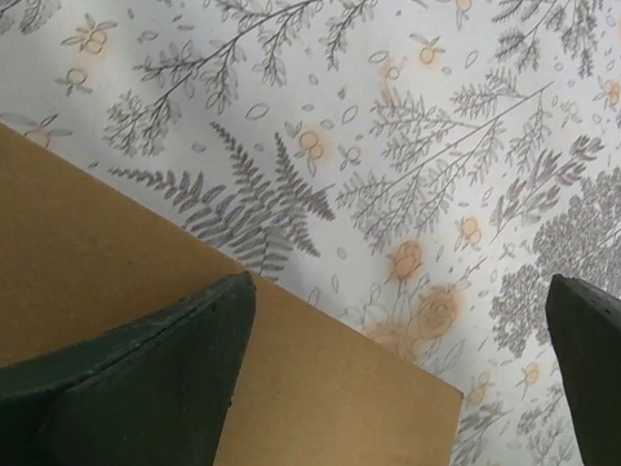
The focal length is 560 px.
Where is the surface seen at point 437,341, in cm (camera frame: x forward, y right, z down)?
(31.1, 7.2, 6.2)

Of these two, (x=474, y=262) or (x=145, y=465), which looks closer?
(x=145, y=465)

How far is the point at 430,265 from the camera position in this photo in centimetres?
30.0

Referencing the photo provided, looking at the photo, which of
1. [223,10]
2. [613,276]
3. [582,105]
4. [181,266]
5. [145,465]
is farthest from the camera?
[613,276]

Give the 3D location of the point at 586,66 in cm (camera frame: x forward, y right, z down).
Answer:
(32.5, 17.4, -10.6)

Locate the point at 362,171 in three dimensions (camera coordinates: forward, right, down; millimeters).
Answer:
(273, 26, -31)

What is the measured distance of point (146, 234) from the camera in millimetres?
146

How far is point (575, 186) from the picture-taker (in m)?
0.34

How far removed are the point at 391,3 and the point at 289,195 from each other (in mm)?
106

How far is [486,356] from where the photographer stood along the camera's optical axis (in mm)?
329

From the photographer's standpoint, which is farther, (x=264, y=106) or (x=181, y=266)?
(x=264, y=106)

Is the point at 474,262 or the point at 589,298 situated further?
the point at 474,262

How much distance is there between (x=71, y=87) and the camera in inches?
8.58

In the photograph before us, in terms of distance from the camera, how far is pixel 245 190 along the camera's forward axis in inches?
9.87

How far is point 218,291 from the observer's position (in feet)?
0.46

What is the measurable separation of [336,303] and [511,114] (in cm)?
14.8

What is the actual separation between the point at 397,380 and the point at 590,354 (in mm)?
82

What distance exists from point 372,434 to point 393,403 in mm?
12

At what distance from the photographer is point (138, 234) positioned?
145 millimetres

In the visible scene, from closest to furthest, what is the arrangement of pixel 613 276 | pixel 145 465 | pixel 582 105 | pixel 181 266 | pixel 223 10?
1. pixel 145 465
2. pixel 181 266
3. pixel 223 10
4. pixel 582 105
5. pixel 613 276

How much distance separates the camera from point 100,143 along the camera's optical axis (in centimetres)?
22.5

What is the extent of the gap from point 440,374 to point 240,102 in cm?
18.8

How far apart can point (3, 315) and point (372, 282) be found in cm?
18.3
